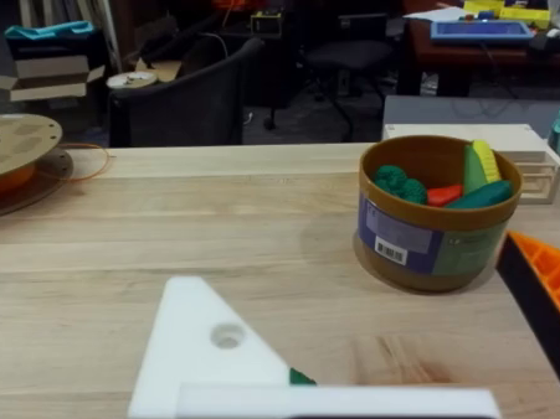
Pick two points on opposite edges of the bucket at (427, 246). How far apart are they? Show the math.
Physical size ≈ 12.2 cm
Opposite edges: (359, 211), (510, 216)
Size in the image = √((510 - 359)² + (216 - 211)²) = 151 px
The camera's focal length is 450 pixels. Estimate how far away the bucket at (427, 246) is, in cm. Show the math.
Distance from the camera = focal length × physical size / size in the image = 450 × 12.2 / 151 = 36.4 cm
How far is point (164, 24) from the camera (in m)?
3.244
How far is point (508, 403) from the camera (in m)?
0.322
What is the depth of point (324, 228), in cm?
49.5
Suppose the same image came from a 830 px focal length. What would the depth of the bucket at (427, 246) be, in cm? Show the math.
Distance from the camera = focal length × physical size / size in the image = 830 × 12.2 / 151 = 67.1 cm
